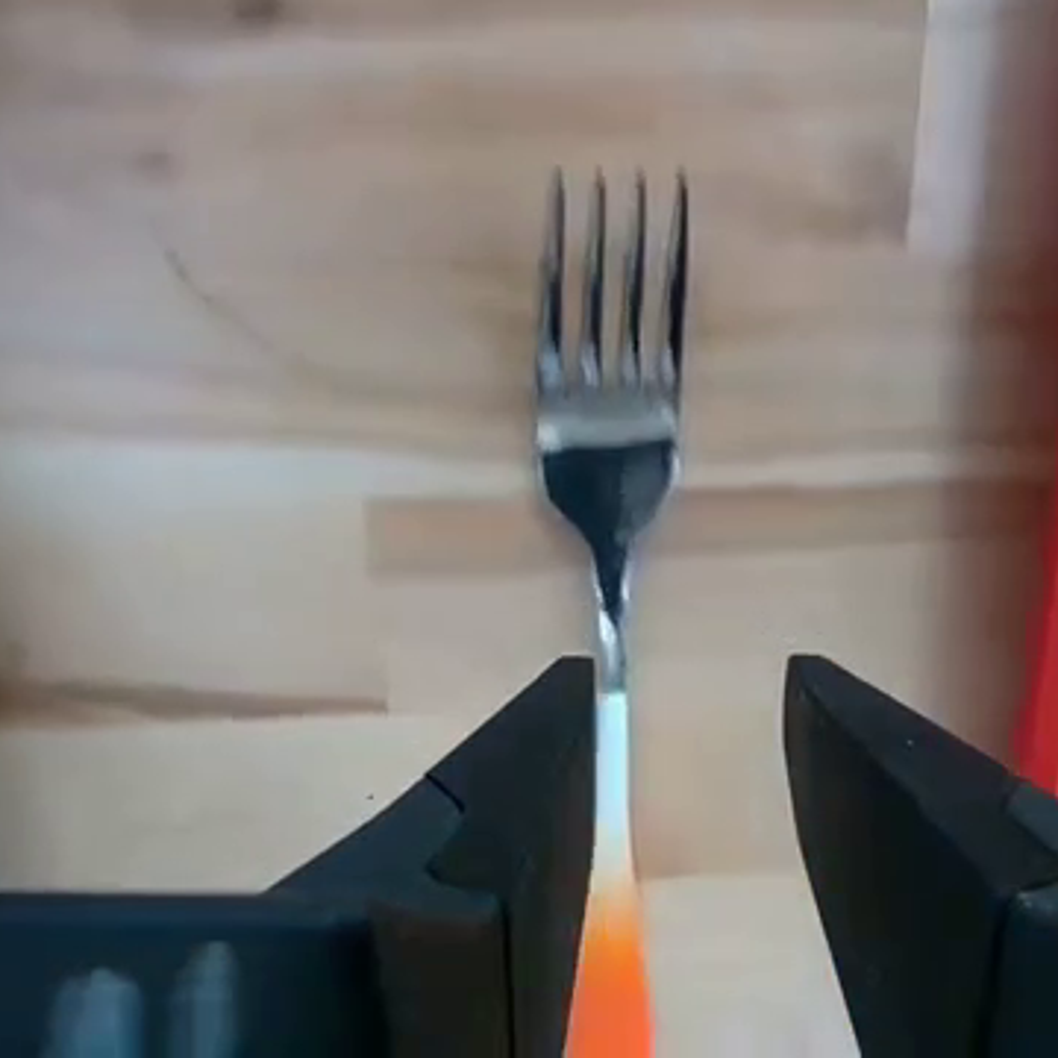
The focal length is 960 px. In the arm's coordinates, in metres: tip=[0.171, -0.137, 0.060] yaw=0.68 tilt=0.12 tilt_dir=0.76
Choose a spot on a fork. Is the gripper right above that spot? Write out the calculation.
Fork: pixel (603, 401)
Spot straight below the gripper: (623, 509)
Gap right in the image: about -0.003 m
Gap up in the image: about 0.020 m
Image right, in the arm's axes = (cos(yaw), sin(yaw)) = (cos(0.68), sin(0.68)) = (0.778, 0.629)
Image up, in the arm's axes = (-sin(yaw), cos(yaw)) = (-0.629, 0.778)
Move = gap right * image right + gap up * image up = -0.003 * (0.778, 0.629) + 0.020 * (-0.629, 0.778) = (-0.015, 0.014) m
New position = tip + move = (0.171, -0.137) + (-0.015, 0.014) = (0.156, -0.123) m
Length of the move = sqrt((-0.015)^2 + 0.014^2) = 0.021 m
Lined up (within 0.02 m)? 0.021 >= 0.02, so no
